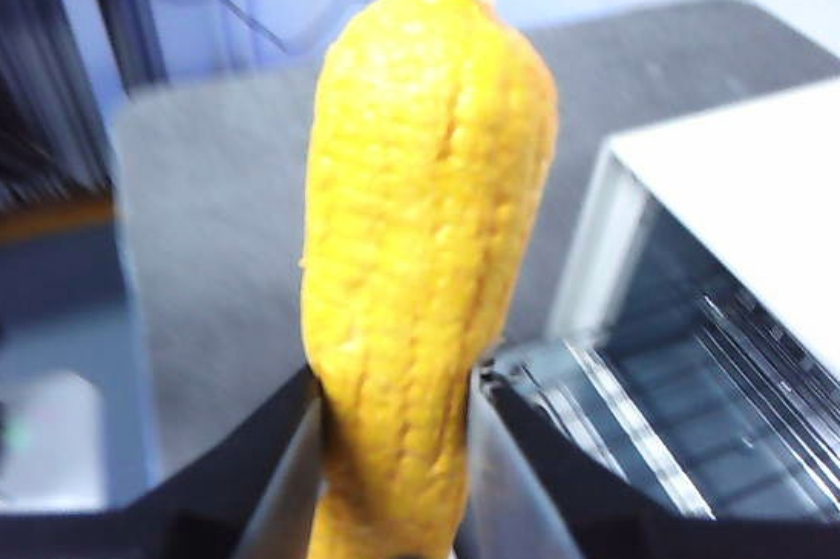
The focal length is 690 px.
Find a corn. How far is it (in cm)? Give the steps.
Position in the image: (417, 268)
Edge pixels: (301, 289), (505, 315)
Apparent size = sqrt((505 - 301)**2 + (315 - 289)**2) = 206 px
True size ~ 3.5 cm
Distance from the camera = focal length * true size / apparent size = 690 * 3.5 / 206 = 11.7 cm
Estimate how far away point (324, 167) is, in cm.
10.9
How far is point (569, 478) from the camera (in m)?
0.081
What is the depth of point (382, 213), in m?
0.106
